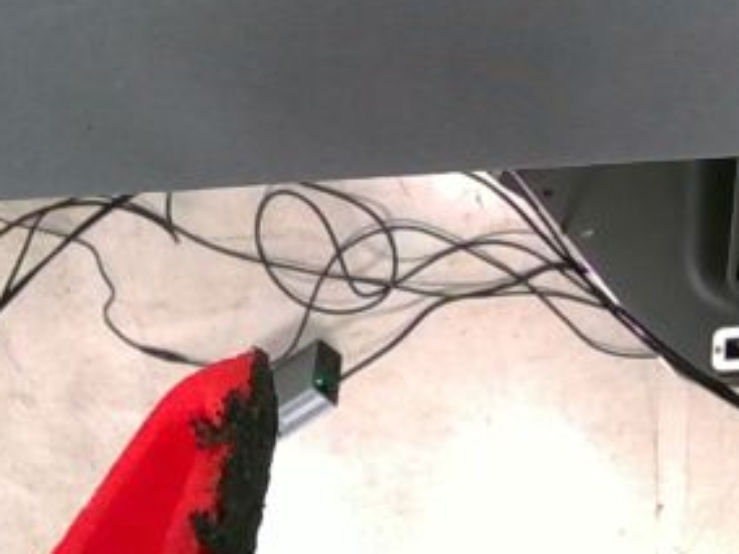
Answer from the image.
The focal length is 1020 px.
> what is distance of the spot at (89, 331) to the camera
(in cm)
The spot at (89, 331) sits about 146.1 cm away.
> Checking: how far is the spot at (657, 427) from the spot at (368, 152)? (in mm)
About 1392 mm, straight-line.
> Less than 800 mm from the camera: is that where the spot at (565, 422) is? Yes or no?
No.
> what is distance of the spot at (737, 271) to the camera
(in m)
0.940 m, roughly.
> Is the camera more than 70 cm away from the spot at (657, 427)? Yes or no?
Yes.
